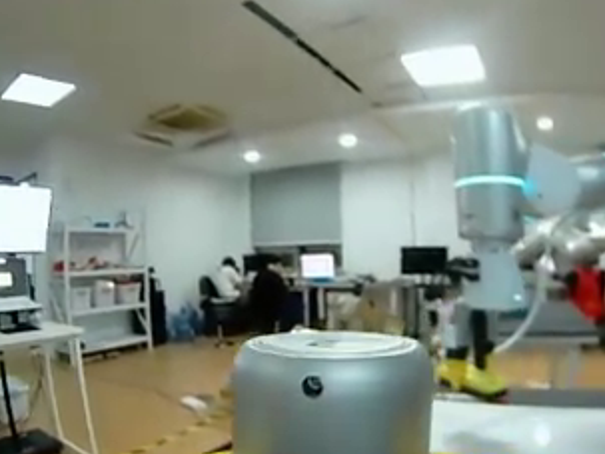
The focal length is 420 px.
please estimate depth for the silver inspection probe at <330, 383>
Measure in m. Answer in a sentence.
From where the picture was taken, the silver inspection probe at <330, 383> is about 0.082 m away.
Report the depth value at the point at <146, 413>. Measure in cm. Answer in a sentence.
The point at <146, 413> has a depth from the camera of 262.6 cm.
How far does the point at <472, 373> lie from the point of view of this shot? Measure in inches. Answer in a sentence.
Measured from the camera, the point at <472, 373> is 21.6 in away.
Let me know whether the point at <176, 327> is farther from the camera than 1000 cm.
No
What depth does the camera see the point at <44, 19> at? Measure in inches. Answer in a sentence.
The distance from the camera to the point at <44, 19> is 87.1 in.
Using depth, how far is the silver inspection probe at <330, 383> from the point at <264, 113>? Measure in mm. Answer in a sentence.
Taking depth into account, the silver inspection probe at <330, 383> and the point at <264, 113> are 4458 mm apart.
